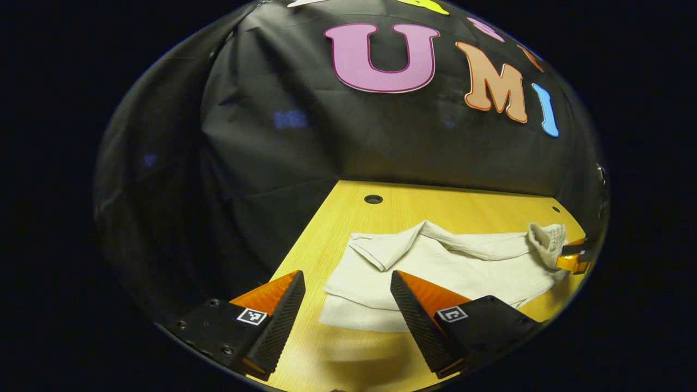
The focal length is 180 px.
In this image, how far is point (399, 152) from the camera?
0.483 meters

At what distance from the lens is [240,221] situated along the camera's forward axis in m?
0.606

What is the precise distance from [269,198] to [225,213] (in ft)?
0.601

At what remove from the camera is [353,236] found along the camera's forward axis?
0.342 meters

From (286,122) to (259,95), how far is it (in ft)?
0.453

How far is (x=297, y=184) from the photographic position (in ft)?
1.826

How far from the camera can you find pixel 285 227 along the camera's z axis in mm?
656

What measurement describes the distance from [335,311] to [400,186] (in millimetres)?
490

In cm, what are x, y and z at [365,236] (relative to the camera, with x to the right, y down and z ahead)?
(3.5, 8.6, 34.2)

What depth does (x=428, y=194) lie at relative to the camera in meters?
0.526

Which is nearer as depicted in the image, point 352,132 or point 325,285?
point 325,285

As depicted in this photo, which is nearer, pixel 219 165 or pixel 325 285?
pixel 325 285

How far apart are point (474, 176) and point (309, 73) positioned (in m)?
0.627

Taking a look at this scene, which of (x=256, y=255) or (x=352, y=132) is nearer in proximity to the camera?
(x=352, y=132)

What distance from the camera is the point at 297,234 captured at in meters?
0.681

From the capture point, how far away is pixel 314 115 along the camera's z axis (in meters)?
0.432

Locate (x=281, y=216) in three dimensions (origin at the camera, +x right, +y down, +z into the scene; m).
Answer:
(-0.251, 0.078, 0.625)

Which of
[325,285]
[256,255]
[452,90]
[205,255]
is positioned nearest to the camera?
[325,285]

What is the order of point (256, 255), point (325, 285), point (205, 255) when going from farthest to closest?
point (256, 255) > point (205, 255) > point (325, 285)

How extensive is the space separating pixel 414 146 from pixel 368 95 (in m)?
0.209

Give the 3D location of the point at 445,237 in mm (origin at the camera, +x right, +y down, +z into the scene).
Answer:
(174, 78, 269)

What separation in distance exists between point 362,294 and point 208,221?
55.2 cm

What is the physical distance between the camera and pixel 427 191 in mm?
542
